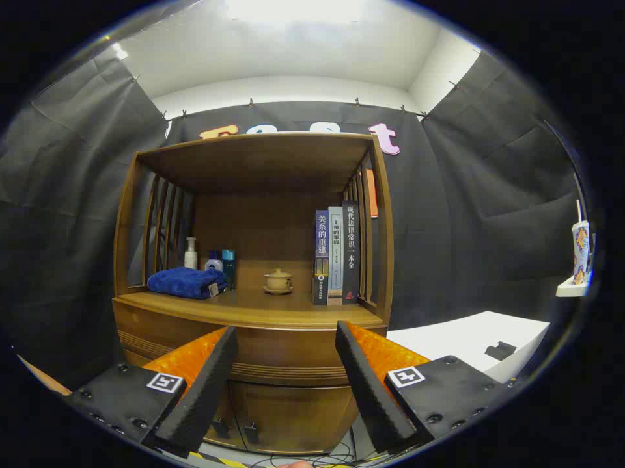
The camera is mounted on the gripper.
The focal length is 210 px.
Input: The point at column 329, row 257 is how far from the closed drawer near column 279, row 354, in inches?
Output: 10.6 inches
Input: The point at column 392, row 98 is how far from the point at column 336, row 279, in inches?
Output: 64.8 inches
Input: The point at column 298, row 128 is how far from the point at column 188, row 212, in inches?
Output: 35.8 inches
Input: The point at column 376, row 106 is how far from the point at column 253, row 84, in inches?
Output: 38.1 inches
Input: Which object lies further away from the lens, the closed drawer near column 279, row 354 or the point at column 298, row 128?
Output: the point at column 298, row 128
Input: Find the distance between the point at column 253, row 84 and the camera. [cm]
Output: 124.3 centimetres
